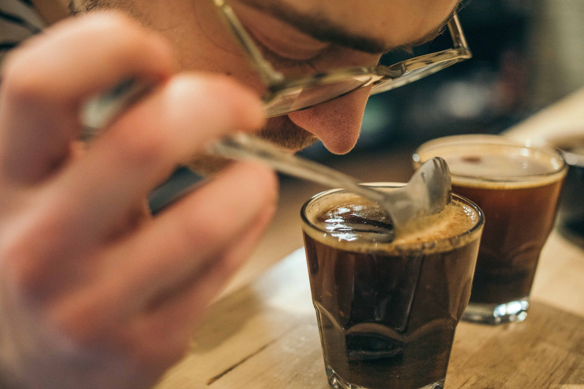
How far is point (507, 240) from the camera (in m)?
0.51
